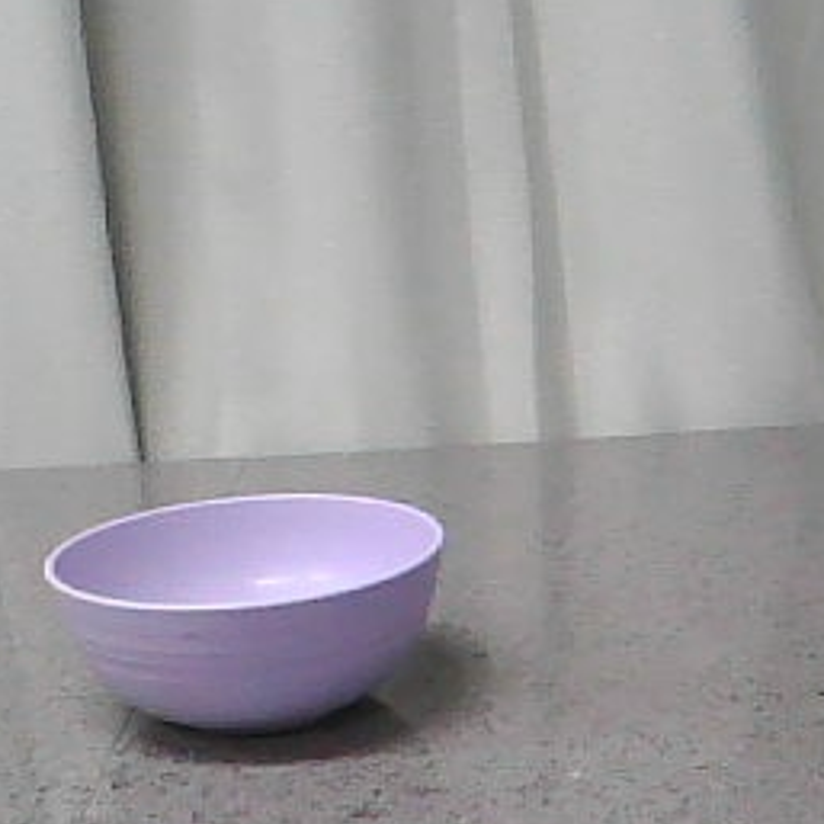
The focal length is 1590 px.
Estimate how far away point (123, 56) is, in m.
0.882
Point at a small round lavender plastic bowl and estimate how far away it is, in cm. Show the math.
Pixel: (229, 610)
Edges: (65, 612), (428, 612)
Size in the image = 428 − 65 = 363 px
Real size ≈ 11.4 cm
Distance = focal length × real size ÷ size in the image = 1590 × 11.4 ÷ 363 = 49.9 cm
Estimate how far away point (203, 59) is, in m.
0.896
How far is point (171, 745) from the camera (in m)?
0.522
